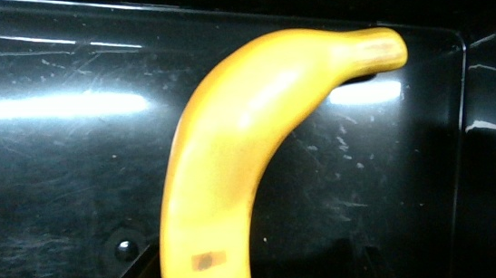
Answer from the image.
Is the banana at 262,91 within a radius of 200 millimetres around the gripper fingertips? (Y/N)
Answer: Y
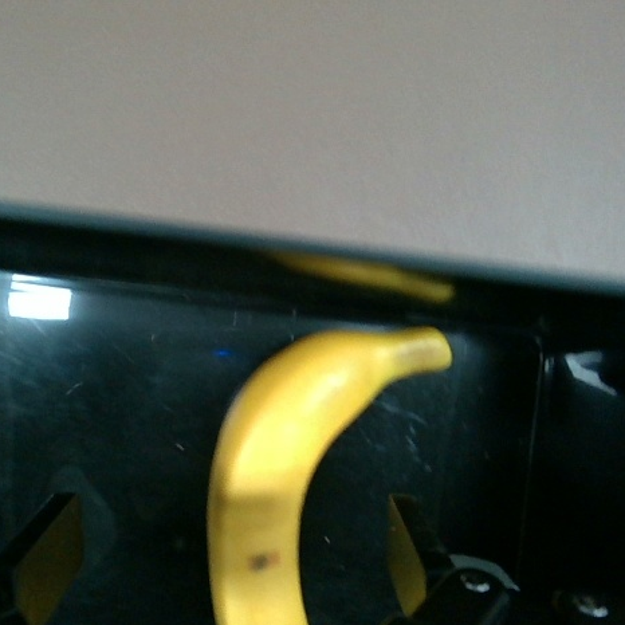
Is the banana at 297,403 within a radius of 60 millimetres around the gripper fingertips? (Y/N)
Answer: Y
